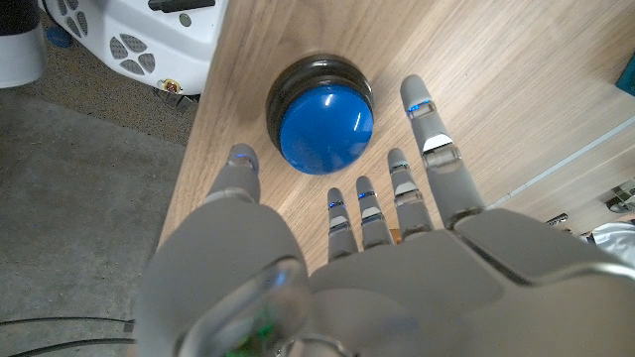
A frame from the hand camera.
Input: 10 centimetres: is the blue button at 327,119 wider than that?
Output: no
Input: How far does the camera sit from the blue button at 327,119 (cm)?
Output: 14.9 centimetres
